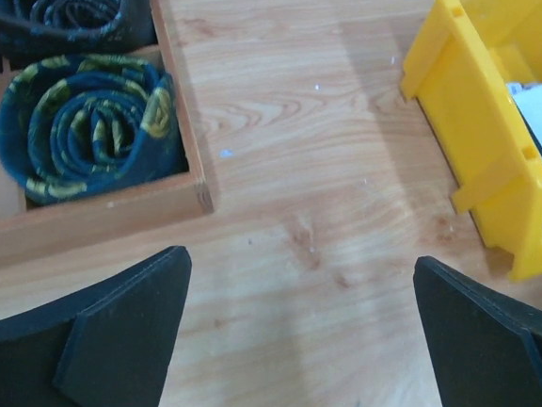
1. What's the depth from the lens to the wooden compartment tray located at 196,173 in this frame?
210 mm.
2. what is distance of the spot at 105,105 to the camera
234 mm.
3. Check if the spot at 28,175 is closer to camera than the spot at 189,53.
Yes.
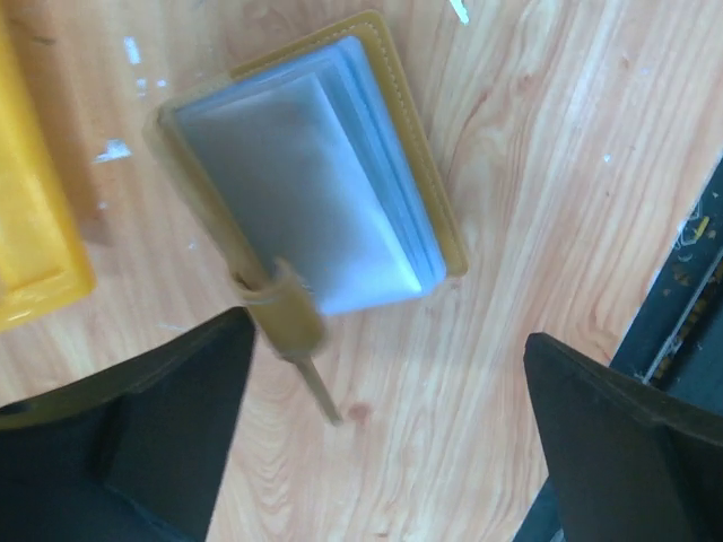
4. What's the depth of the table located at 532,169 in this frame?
177 mm.
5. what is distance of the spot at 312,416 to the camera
276 mm.
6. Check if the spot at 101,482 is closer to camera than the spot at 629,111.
Yes.
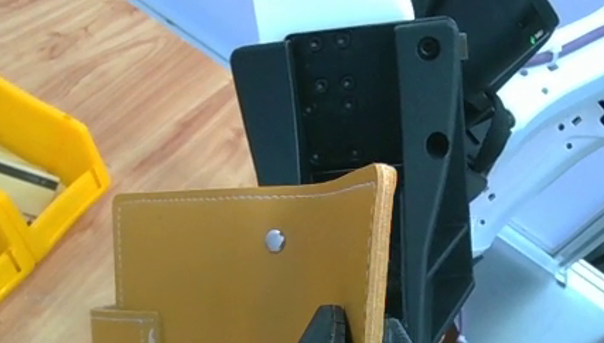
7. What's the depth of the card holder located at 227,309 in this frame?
181 mm.
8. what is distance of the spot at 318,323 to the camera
125 mm.
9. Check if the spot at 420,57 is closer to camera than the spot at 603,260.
Yes.
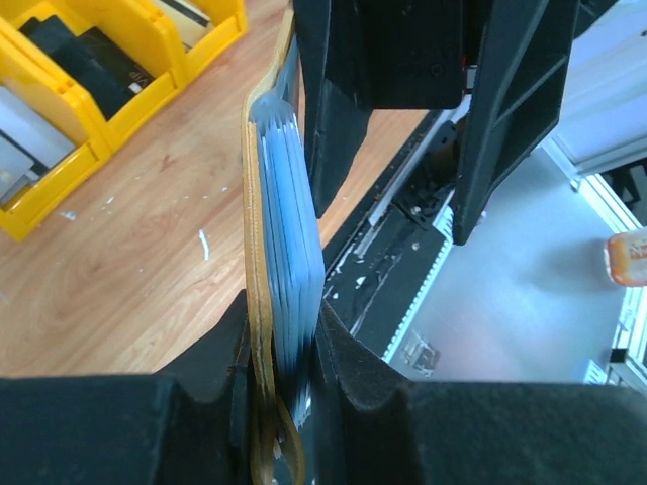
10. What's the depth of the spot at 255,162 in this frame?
100 mm.
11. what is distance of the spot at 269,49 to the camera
581 mm.
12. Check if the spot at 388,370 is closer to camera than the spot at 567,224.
Yes.
